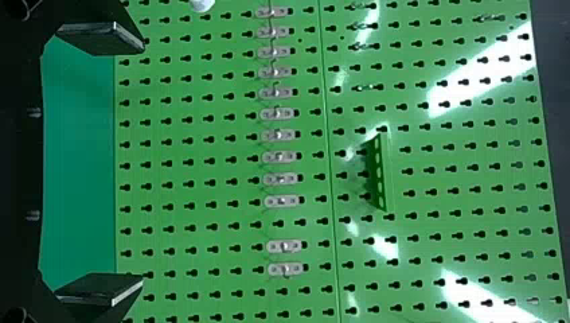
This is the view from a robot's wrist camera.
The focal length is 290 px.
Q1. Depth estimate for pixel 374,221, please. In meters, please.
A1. Roughly 0.651 m

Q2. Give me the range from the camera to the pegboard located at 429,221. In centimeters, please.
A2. Roughly 64.8 cm

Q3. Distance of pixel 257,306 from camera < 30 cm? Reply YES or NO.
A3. NO

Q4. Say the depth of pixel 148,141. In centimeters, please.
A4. Roughly 68.5 cm

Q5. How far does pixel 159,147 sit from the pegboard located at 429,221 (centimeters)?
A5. Roughly 64.0 cm

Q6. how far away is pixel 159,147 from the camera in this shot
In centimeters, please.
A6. Roughly 67.4 cm

